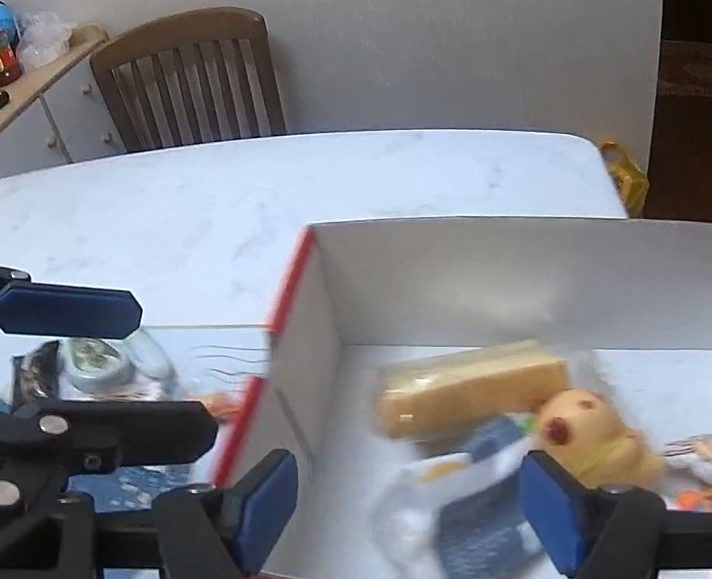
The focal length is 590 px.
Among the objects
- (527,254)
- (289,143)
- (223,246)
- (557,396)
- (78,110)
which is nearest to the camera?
(557,396)

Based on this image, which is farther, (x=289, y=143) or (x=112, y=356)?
(x=289, y=143)

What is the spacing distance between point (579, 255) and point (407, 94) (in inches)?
41.66

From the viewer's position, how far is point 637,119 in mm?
1248

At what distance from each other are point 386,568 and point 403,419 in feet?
0.273

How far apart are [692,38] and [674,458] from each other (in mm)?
2887

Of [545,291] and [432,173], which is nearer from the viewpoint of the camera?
[545,291]

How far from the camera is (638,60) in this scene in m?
1.146

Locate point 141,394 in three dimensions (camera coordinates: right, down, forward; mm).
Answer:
(-154, 73, 398)

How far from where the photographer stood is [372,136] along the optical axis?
2.083 ft

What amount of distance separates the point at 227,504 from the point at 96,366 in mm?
368

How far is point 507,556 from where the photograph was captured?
26.2 cm

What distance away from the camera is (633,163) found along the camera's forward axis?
4.226ft

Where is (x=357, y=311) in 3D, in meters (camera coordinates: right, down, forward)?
(0.001, 0.014, 0.387)

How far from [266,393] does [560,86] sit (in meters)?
1.188

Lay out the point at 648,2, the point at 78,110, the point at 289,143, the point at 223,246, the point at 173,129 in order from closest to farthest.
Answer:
the point at 223,246, the point at 289,143, the point at 648,2, the point at 78,110, the point at 173,129

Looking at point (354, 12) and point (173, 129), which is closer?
point (354, 12)

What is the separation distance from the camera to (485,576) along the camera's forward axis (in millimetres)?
256

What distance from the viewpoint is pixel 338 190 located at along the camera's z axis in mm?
569

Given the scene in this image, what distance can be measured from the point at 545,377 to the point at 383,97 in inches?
44.26

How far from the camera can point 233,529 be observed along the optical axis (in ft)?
0.300

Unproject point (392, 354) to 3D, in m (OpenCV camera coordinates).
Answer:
(0.025, 0.044, 0.398)

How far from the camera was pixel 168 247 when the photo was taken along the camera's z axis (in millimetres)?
555
